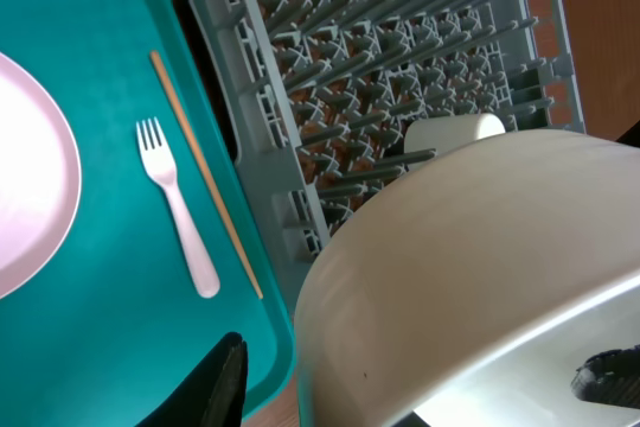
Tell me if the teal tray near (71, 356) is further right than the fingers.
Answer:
No
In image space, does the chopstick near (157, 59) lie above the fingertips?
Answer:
Yes
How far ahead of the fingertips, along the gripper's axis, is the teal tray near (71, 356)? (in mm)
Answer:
142 mm
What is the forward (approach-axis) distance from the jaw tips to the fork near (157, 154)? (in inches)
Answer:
9.4 in
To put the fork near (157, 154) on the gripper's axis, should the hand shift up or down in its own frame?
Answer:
Down
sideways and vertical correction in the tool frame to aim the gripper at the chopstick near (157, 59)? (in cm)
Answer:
Left: 11.0 cm, then up: 4.7 cm
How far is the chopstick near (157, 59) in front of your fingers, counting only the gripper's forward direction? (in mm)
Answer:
276 mm
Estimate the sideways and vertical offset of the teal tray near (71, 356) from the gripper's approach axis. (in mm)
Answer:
Left: 163 mm, then down: 152 mm
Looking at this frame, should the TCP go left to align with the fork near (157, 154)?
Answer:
Yes
